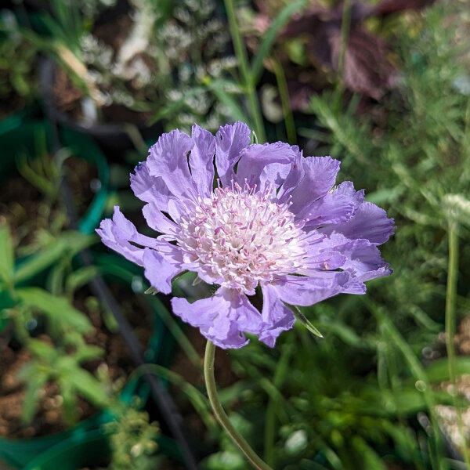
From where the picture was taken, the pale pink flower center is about 7.8 inches away.
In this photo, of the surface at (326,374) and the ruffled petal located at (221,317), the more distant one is the surface at (326,374).
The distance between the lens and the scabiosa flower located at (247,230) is 7.8 inches.
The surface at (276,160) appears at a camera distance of 7.7 inches.
